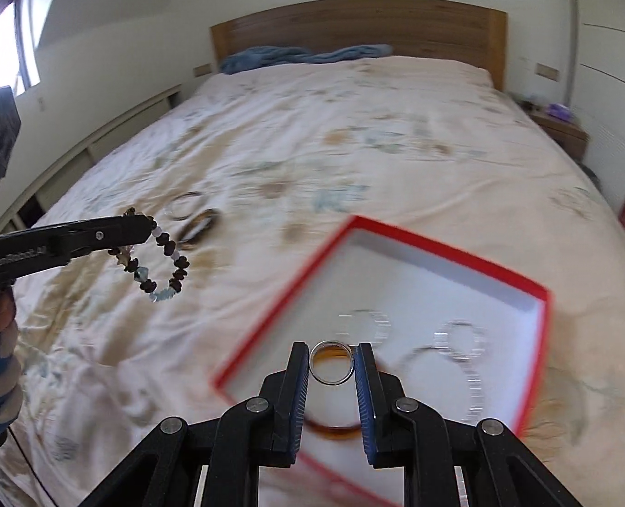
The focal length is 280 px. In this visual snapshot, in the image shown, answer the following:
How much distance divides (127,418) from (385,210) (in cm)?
36.2

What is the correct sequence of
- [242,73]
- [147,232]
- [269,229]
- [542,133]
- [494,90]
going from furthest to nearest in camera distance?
1. [242,73]
2. [494,90]
3. [542,133]
4. [269,229]
5. [147,232]

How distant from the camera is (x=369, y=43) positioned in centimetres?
130.4

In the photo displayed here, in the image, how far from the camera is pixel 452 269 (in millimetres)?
241

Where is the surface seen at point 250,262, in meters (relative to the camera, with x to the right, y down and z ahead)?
(-0.069, 0.010, 0.309)

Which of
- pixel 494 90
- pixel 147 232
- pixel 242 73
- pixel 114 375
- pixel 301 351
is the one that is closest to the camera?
pixel 301 351

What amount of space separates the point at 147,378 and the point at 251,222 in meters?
0.225

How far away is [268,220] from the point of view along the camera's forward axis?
354 millimetres

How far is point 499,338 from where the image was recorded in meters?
0.199

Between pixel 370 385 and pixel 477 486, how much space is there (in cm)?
5.0

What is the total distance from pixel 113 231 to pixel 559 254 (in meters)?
0.404

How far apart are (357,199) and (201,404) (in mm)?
287

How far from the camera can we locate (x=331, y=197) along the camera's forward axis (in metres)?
0.363

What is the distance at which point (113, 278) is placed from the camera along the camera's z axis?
1.103 ft

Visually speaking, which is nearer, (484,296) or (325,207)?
(484,296)

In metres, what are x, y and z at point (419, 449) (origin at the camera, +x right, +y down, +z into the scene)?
(0.026, 0.048, 0.054)

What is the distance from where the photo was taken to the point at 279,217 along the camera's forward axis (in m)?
0.354

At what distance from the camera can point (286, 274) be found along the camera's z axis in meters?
0.285

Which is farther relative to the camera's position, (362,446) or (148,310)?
(148,310)

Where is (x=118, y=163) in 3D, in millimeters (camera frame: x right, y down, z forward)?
(-672, -325, 779)

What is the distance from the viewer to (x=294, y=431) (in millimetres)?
70

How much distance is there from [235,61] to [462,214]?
152.7 cm

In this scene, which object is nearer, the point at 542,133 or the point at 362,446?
the point at 362,446
